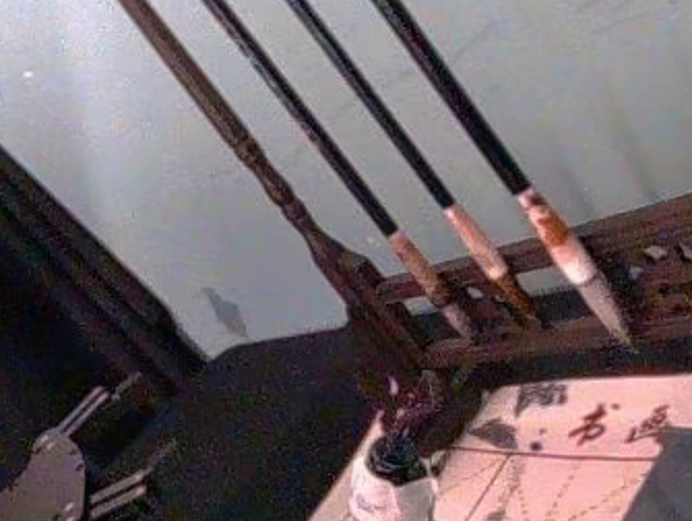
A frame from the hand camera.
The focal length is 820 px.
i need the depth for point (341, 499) Approximately 50.6 cm.
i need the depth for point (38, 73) Approximately 79.8 cm.
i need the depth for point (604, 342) Approximately 34.9 cm.
